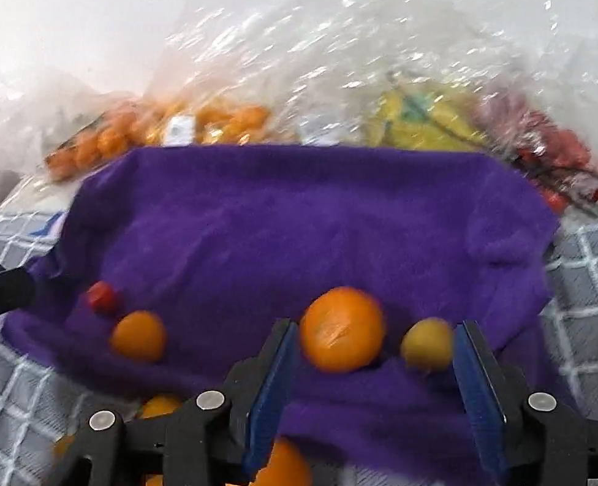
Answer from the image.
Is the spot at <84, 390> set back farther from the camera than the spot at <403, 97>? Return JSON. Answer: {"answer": false}
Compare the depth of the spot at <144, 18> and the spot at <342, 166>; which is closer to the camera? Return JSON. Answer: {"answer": "spot at <342, 166>"}
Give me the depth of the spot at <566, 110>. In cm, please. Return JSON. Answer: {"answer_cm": 26.8}
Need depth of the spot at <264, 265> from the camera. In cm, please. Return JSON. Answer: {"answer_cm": 25.6}
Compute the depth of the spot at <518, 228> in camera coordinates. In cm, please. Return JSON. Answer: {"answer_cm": 20.3}
